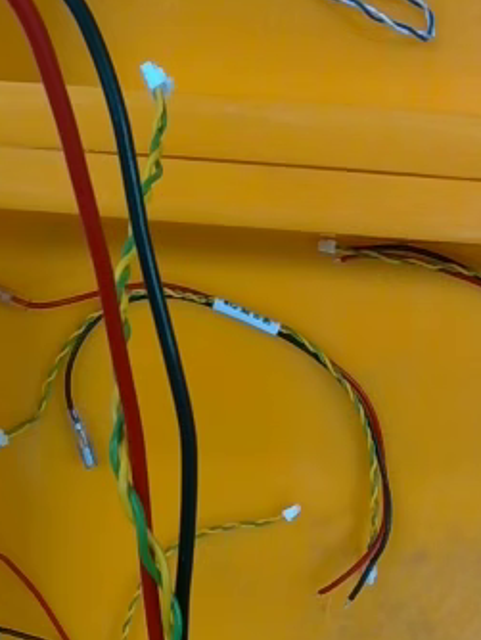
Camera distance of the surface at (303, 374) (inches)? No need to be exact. 10 inches
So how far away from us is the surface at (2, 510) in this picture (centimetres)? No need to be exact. 26 centimetres
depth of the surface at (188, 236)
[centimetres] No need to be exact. 25 centimetres
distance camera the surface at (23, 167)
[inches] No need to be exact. 7 inches
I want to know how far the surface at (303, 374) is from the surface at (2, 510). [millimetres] 117 millimetres
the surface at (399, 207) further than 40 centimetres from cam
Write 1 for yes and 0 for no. 0
